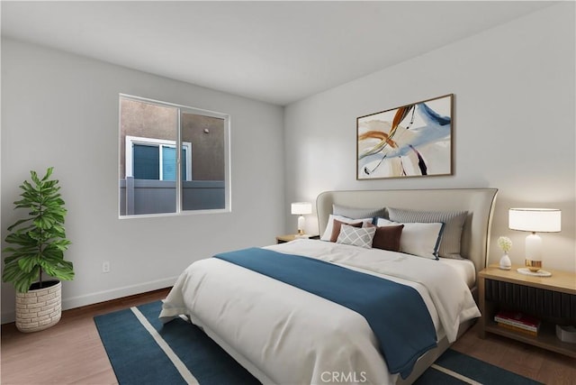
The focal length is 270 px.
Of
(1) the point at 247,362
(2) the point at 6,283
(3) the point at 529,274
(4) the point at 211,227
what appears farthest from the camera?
(4) the point at 211,227

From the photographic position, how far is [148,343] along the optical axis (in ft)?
7.11

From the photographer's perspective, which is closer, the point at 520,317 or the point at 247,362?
the point at 247,362

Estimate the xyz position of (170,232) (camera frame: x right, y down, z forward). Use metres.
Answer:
(-1.54, 0.52, 3.56)

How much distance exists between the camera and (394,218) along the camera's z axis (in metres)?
2.95

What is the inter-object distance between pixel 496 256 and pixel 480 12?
2.17 meters

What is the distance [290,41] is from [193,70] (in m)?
1.33

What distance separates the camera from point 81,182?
115 inches

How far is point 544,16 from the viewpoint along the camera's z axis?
2291mm

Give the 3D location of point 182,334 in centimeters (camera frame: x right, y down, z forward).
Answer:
(-90, 120, 230)

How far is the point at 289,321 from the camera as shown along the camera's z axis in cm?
144

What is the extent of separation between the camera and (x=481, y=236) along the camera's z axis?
8.07 feet

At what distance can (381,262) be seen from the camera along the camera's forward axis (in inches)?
85.9

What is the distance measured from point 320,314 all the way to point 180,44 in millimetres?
2795

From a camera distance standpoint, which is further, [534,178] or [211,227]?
[211,227]

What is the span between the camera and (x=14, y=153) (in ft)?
8.47

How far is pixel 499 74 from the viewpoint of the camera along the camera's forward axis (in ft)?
8.25

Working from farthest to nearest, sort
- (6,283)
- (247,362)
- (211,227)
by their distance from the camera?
1. (211,227)
2. (6,283)
3. (247,362)

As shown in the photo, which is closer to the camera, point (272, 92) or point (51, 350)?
point (51, 350)

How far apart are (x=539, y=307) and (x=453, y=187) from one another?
1238 millimetres

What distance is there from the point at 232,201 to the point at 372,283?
2819 mm

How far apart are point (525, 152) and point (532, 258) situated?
0.92 m

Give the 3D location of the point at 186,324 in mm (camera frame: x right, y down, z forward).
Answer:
(-924, 1199, 2473)
